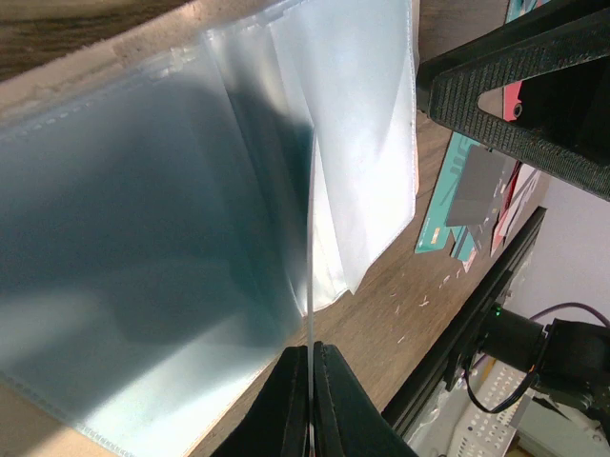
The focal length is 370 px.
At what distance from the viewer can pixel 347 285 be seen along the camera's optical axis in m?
0.156

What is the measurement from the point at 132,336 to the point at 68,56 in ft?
0.197

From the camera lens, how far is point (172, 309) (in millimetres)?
94

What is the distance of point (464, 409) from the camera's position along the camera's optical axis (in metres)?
0.688

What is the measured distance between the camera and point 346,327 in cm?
18.0

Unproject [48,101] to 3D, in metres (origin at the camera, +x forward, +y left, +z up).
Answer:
(0.061, 0.043, 0.022)

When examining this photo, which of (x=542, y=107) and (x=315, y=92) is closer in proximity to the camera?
(x=315, y=92)

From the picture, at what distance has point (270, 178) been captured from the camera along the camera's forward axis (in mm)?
105

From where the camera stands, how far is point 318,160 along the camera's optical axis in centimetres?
11.7

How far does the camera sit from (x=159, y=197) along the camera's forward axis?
0.082m

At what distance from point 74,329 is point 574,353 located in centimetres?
47.0

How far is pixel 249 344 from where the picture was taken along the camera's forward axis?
12.3cm

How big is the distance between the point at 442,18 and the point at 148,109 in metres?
0.134

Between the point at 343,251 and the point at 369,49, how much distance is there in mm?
72

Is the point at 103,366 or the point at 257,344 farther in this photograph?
the point at 257,344

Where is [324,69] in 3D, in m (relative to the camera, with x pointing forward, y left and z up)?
(0.105, -0.004, 0.046)

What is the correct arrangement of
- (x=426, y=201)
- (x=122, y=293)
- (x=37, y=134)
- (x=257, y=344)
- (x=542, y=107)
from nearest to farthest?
(x=37, y=134) → (x=122, y=293) → (x=257, y=344) → (x=542, y=107) → (x=426, y=201)
